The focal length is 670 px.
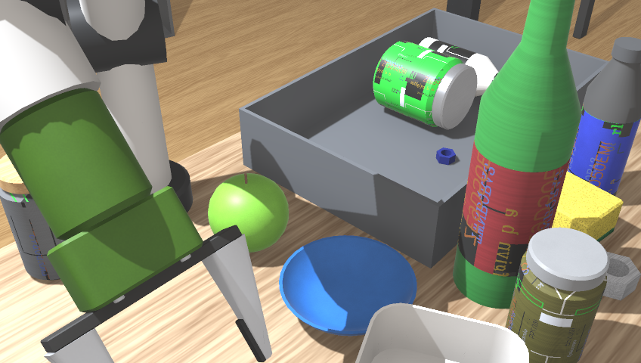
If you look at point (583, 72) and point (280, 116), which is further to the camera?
point (583, 72)

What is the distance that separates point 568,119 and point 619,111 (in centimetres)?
18.8

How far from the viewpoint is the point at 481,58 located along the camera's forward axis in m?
0.871

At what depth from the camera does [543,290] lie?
0.499 meters

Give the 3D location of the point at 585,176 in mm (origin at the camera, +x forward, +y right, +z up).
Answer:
(701, 275, 5)

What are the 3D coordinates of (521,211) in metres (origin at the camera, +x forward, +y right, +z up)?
(0.535, 0.159, -0.024)

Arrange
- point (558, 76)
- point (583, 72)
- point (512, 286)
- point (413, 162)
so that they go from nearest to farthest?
1. point (558, 76)
2. point (512, 286)
3. point (413, 162)
4. point (583, 72)

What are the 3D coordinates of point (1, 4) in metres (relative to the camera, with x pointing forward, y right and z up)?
(0.268, -0.127, 0.071)

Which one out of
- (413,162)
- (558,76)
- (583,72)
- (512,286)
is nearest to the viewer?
(558,76)

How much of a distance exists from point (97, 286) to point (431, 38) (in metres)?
0.727

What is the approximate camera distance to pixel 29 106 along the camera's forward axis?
272 millimetres

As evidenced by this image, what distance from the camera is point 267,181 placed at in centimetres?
64.3

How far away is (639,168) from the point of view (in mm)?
776

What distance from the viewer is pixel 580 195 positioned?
66.9cm

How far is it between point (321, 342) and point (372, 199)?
0.503 feet

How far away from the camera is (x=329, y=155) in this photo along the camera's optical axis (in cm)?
66.8

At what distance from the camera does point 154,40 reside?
0.582 m

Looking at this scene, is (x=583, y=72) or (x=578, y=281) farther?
(x=583, y=72)

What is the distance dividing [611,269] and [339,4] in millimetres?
2425

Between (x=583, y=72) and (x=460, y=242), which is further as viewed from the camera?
(x=583, y=72)

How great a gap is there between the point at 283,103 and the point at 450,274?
286mm

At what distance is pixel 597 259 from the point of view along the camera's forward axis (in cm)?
49.8

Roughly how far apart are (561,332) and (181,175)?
0.400 m
